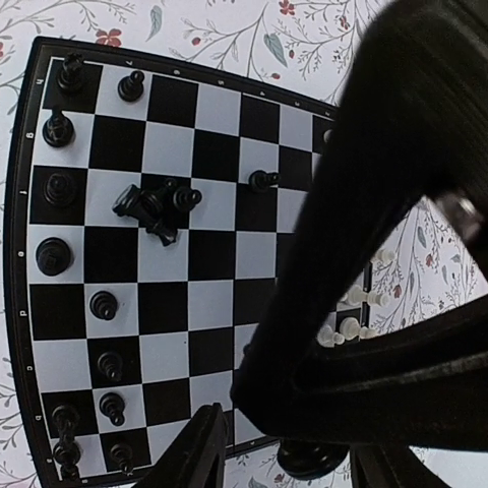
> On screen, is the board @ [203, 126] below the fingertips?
No
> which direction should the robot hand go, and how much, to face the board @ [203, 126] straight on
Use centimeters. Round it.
Left: 5 cm, then up: 6 cm
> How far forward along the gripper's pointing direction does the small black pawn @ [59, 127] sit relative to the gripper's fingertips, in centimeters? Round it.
10 cm
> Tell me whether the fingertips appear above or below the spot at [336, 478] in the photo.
Above
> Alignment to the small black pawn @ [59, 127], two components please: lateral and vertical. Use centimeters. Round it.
Left: 12 cm, then up: 8 cm
